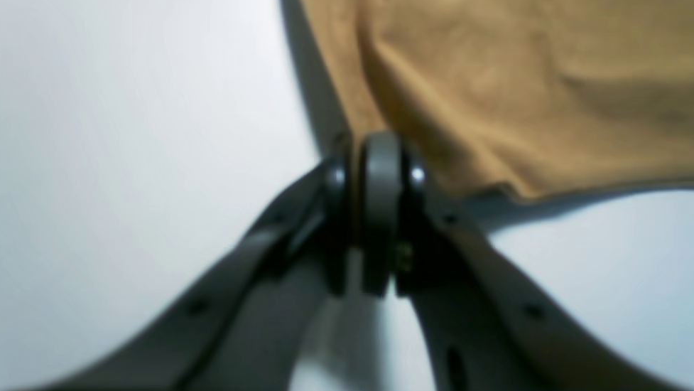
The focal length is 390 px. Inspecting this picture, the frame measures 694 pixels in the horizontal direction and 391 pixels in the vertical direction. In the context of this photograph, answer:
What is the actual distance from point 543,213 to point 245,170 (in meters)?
0.108

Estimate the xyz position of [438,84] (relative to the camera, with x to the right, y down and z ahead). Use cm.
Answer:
(3.3, -3.9, 13.5)

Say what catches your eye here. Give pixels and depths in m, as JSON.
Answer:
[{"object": "cloth", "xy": [579, 36], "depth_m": 0.146}]

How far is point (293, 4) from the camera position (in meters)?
0.135

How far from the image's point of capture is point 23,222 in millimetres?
122

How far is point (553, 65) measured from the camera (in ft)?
0.468

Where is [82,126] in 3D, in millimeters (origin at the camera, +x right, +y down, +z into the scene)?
(-83, -22, 125)

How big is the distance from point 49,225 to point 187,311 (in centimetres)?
9.0

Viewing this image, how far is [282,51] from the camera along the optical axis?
5.26 inches

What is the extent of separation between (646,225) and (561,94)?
6.1 centimetres

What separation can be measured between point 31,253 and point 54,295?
1.4 centimetres

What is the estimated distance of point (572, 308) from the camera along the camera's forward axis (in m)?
0.138

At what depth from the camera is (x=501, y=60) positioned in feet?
0.465

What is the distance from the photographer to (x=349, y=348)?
129 millimetres

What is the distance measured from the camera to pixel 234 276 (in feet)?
0.226
